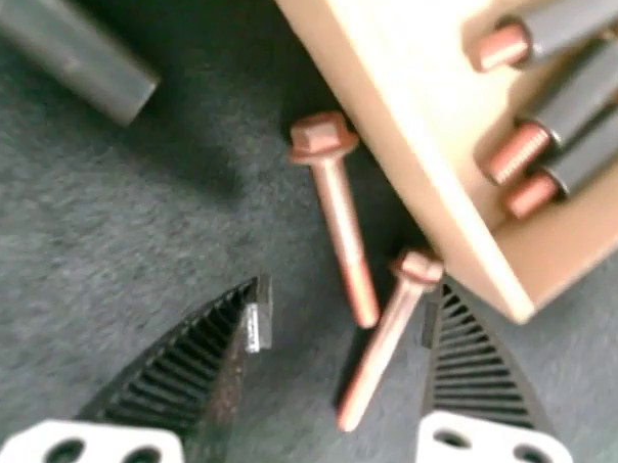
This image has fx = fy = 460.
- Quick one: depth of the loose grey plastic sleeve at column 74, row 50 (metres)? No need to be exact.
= 0.11
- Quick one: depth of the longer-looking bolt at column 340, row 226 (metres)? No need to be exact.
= 0.14
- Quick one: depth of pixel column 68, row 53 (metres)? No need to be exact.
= 0.11
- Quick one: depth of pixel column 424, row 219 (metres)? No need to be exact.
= 0.14
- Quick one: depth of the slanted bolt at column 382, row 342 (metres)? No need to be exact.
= 0.16
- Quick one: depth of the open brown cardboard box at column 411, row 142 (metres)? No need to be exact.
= 0.10
